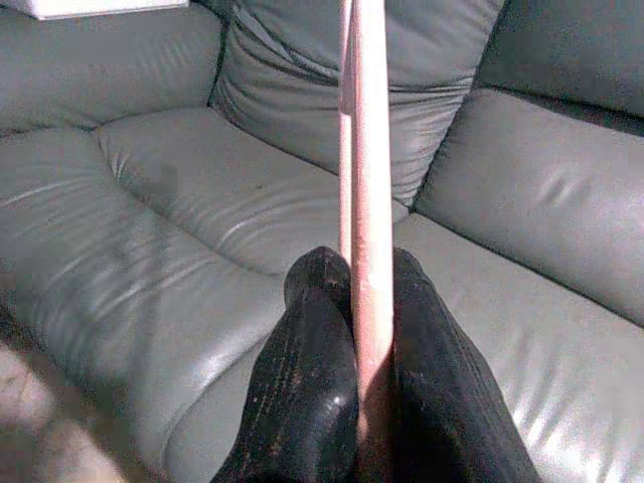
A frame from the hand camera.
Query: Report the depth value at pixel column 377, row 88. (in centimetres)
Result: 7.5 cm
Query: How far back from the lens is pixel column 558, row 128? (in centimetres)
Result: 59.4 cm
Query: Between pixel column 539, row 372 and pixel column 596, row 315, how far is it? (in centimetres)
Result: 15.6 cm
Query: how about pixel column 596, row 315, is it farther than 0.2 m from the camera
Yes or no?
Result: yes
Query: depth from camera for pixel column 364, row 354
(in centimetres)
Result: 6.4 cm
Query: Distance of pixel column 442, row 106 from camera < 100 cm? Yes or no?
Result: yes
